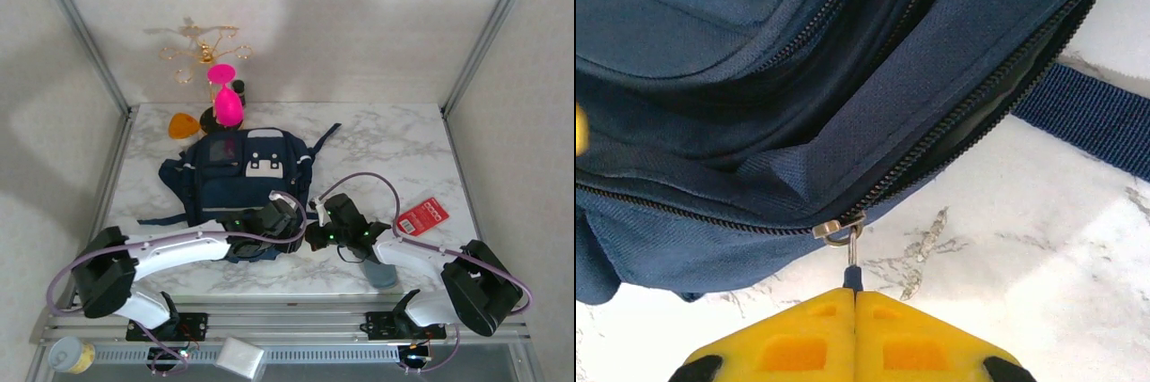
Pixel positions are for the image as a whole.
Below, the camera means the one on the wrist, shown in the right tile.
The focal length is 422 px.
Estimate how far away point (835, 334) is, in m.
0.070
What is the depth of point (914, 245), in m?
0.148
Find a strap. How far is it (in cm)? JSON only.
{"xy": [1120, 128], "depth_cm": 12.9}
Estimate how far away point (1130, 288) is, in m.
0.120
